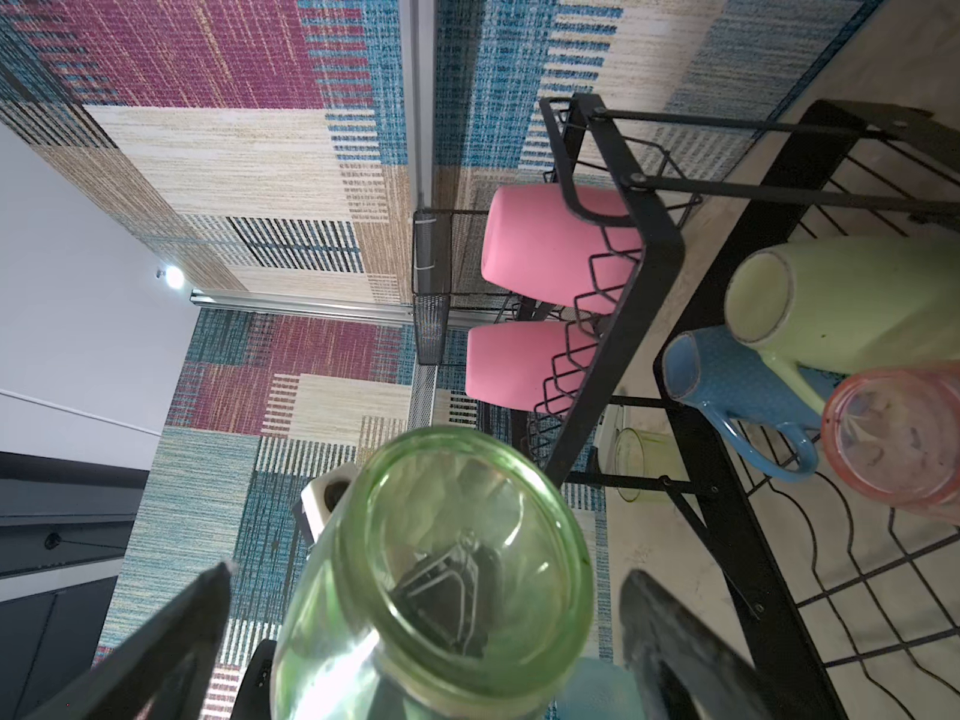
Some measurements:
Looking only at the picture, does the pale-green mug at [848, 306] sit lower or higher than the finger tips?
The pale-green mug at [848, 306] is higher in the picture.
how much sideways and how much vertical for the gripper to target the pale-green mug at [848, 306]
That's 238 millimetres right and 10 millimetres up.
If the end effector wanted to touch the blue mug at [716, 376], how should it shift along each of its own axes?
Move the gripper 228 millimetres right, 68 millimetres down and 219 millimetres forward.
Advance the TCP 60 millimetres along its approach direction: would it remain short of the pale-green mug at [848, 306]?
Yep.
